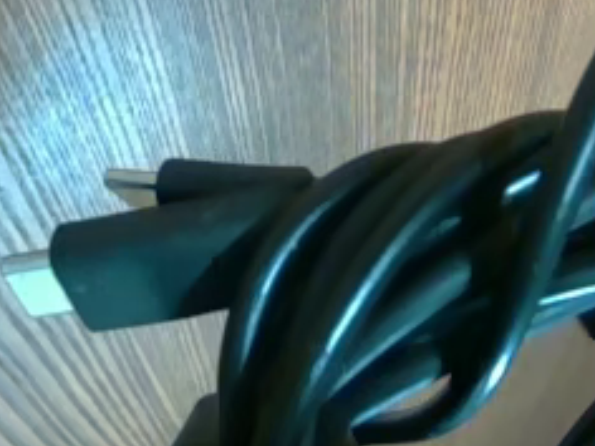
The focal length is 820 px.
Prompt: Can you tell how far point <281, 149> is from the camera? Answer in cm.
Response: 26.1

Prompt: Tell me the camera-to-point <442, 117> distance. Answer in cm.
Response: 29.4

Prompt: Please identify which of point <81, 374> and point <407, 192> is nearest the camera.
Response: point <407, 192>

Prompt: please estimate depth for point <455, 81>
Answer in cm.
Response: 28.1

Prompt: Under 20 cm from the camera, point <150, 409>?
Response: No

